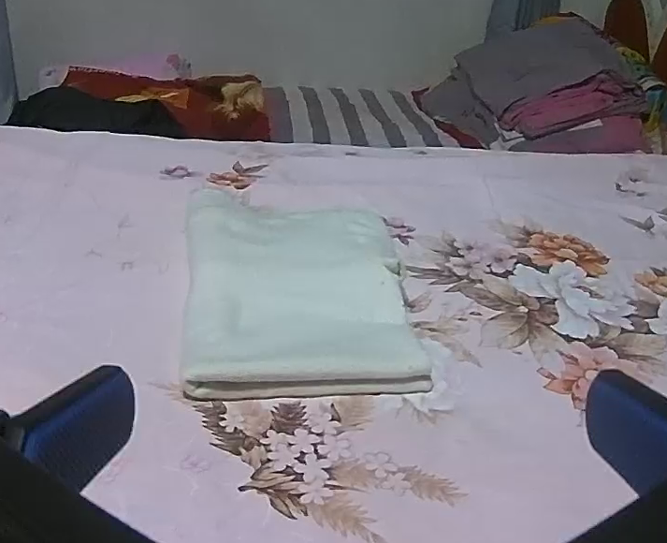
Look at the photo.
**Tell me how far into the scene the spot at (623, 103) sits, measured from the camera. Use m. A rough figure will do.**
1.7 meters or so.

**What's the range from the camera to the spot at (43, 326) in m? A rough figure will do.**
About 0.5 meters.

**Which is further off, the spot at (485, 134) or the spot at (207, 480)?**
I think the spot at (485, 134).

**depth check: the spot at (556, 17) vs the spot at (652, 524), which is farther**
The more distant is the spot at (556, 17).

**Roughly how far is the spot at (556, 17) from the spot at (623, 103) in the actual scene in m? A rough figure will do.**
Roughly 0.5 meters in a straight line.

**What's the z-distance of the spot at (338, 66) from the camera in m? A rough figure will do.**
That's 2.2 meters.

